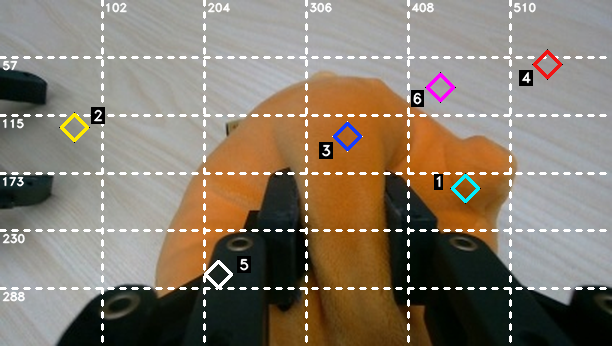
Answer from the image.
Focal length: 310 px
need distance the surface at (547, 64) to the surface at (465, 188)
16.8 cm

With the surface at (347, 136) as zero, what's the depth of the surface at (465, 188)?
2.7 cm

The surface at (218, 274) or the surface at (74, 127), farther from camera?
The surface at (74, 127)

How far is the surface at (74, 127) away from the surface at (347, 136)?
22.2 cm

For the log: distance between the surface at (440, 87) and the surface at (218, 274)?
20.8 cm

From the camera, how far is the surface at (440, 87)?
21.7 cm

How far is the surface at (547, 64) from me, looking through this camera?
21.9 cm

